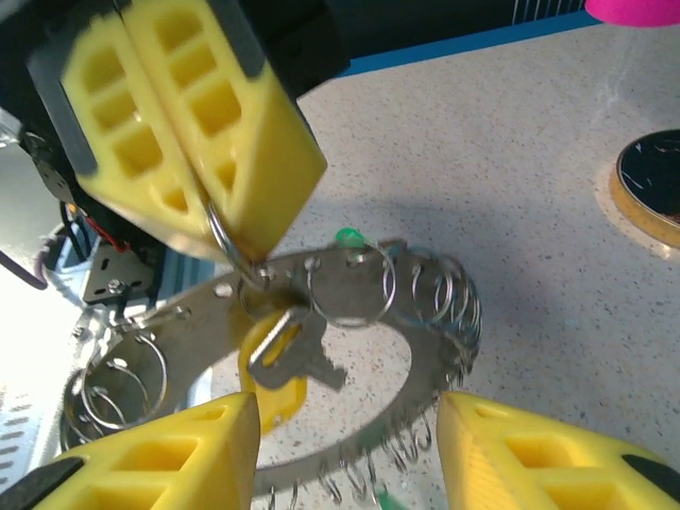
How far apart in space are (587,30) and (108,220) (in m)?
0.694

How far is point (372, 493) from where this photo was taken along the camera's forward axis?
25.9 cm

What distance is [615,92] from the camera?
501mm

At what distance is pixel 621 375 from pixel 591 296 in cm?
6.6

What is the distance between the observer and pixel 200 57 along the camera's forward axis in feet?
0.303

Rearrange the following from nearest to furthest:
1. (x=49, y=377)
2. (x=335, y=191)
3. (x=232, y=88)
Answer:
(x=232, y=88)
(x=49, y=377)
(x=335, y=191)

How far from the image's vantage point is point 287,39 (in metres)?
0.136

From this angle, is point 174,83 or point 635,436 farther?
point 635,436

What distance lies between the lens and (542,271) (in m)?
0.350

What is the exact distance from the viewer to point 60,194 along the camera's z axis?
368 millimetres

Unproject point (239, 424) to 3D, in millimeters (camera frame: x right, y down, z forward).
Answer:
(-19, 31, 78)

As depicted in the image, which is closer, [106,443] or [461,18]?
[106,443]

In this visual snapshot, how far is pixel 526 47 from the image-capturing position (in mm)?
601

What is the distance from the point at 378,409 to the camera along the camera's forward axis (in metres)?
0.292

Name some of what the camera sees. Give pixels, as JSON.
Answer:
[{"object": "yellow-headed key", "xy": [282, 356]}, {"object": "keyring", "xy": [425, 356]}]

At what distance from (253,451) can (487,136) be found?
46.8 cm

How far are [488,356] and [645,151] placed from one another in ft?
0.884

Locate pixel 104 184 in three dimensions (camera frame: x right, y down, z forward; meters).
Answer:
(-0.052, -0.016, 0.091)
